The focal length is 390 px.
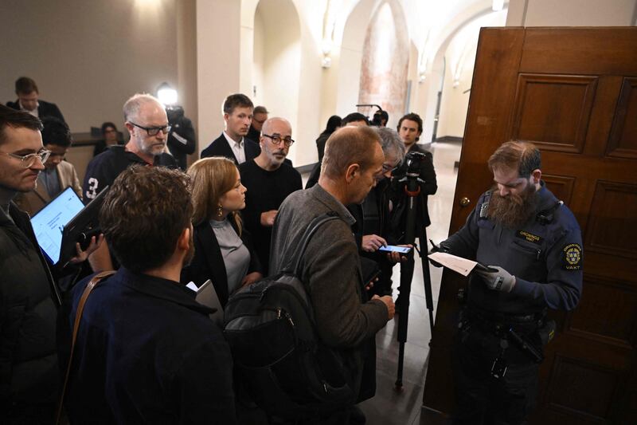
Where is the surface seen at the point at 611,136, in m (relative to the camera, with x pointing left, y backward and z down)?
(-1.48, -1.95, -0.38)

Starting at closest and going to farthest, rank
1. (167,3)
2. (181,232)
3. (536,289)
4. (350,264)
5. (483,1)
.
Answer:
1. (181,232)
2. (350,264)
3. (536,289)
4. (167,3)
5. (483,1)

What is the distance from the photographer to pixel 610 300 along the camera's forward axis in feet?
6.98

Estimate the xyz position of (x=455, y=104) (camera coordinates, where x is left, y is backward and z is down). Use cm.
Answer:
(-793, -2239, -625)

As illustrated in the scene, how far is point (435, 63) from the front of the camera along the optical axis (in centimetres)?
1703

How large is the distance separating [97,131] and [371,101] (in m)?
9.21

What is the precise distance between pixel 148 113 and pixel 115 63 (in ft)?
13.3

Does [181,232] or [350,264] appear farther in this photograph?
[350,264]

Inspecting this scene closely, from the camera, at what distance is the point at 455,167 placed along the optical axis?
12.2 metres

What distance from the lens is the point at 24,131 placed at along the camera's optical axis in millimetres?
1492

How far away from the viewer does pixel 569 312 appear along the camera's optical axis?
7.22 feet

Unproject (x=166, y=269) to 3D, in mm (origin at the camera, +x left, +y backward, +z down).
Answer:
(402, -1021, 151)

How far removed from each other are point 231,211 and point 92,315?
3.36 feet

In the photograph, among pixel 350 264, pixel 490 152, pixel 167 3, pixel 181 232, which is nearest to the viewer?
pixel 181 232

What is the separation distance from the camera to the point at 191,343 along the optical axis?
0.92 m

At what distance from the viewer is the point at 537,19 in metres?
2.45

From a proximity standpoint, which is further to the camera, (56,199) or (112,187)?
(56,199)

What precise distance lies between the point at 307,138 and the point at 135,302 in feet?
29.0

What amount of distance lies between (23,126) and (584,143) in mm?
2572

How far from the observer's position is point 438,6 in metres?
14.3

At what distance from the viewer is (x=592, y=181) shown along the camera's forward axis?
6.68 feet

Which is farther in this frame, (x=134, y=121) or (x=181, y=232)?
(x=134, y=121)

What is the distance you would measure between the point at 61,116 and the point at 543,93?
5.04 metres
